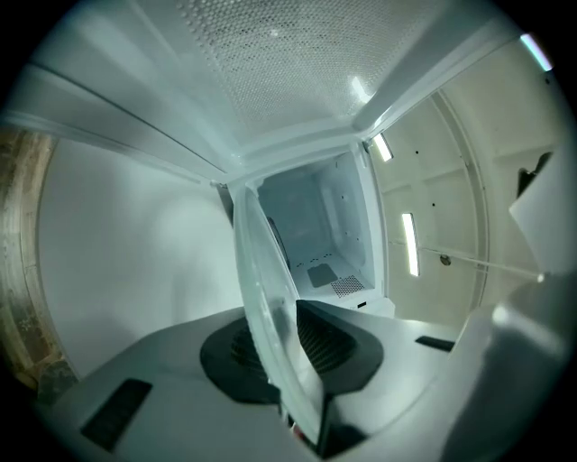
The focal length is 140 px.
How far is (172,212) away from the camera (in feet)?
0.321

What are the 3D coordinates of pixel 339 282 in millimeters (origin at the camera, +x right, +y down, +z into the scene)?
(132, 122, 319)

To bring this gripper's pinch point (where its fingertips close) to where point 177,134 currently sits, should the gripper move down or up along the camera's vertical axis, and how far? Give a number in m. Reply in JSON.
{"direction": "up", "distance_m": 0.115}

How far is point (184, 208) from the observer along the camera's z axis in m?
0.115

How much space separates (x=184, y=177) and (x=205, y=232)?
2.57 inches

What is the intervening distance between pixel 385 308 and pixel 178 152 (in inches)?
15.97

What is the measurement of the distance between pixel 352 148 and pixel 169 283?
276 mm

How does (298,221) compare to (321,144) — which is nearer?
(321,144)

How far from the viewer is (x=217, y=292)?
13.8 cm

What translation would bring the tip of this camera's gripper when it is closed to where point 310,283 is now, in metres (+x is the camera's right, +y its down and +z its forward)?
(0.057, 0.083, 0.248)

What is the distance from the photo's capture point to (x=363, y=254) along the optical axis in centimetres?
28.8

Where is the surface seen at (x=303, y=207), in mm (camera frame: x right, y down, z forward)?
(56, -93, 456)

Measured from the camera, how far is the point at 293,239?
481 mm

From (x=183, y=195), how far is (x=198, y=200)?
26 mm

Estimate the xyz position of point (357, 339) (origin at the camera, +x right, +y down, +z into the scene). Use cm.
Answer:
(3.4, 5.1, 5.2)

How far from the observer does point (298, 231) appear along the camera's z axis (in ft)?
1.558

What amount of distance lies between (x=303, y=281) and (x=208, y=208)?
1.026 feet

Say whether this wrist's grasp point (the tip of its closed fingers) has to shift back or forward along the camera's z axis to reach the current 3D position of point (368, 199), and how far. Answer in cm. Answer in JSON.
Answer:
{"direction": "forward", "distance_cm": 9.7}

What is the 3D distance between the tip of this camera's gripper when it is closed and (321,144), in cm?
17.9

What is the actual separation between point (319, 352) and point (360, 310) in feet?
0.794

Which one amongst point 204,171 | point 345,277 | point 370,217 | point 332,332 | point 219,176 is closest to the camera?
point 332,332

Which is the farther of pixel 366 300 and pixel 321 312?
pixel 366 300

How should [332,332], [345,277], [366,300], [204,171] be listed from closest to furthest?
[332,332] < [204,171] < [366,300] < [345,277]

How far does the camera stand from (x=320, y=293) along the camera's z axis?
1.014 ft

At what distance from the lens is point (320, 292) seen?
1.024ft

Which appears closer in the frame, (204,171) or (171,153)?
(171,153)

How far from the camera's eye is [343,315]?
0.247 feet
